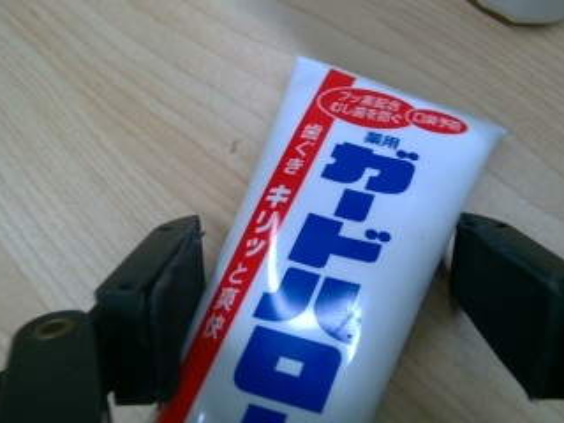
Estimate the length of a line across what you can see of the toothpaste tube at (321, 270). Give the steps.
Physical size ~ 4.6 cm
Opposite edges: (230, 234), (416, 308)
Size in the image = sqrt((416 - 230)**2 + (308 - 234)**2) = 200 px
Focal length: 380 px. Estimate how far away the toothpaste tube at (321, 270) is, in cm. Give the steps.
Depth = focal length * physical size / size in the image = 380 * 4.6 / 200 = 8.7 cm
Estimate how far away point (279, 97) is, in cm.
11.9
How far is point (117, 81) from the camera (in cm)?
12.0
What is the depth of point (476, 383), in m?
0.10
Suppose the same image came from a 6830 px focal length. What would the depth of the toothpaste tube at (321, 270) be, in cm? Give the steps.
Depth = focal length * physical size / size in the image = 6830 * 4.6 / 200 = 157.1 cm
